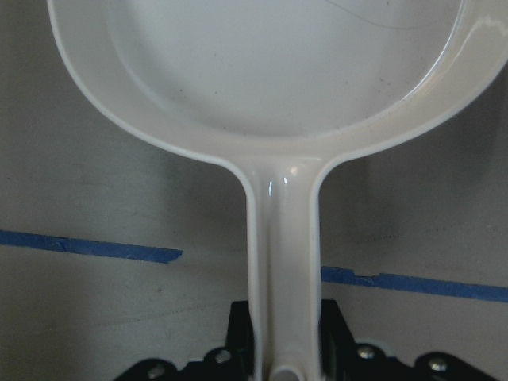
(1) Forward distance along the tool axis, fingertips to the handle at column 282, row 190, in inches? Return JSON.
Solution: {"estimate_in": 0.2}
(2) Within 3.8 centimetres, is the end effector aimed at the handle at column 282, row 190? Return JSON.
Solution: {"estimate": false}
